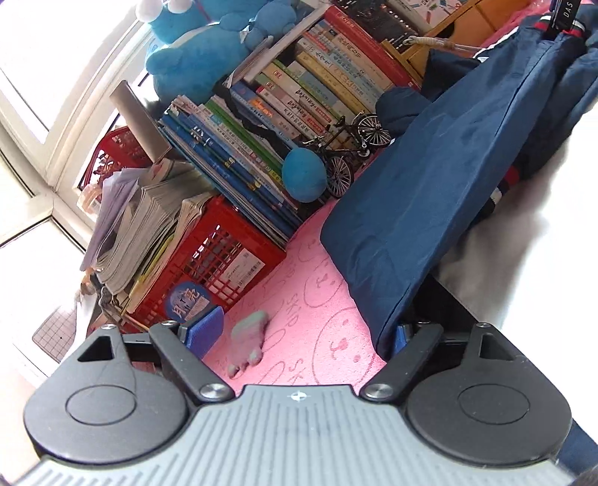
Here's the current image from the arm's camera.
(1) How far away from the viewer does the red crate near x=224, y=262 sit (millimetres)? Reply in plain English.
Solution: I'd say 418 mm.
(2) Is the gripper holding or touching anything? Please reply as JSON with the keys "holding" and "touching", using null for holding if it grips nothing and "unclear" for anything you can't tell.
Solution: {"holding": null, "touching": "unclear"}
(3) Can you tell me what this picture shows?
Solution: A gripper reaches over a pink surface crowded with books, a red basket of papers, blue plush toys, a small model bicycle and a dark blue garment, next to a window.
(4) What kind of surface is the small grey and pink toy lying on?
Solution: It is lying on a pink surface with cartoon animal faces drawn on it.
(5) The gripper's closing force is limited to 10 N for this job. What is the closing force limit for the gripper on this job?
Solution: The closing force limit is 10 N.
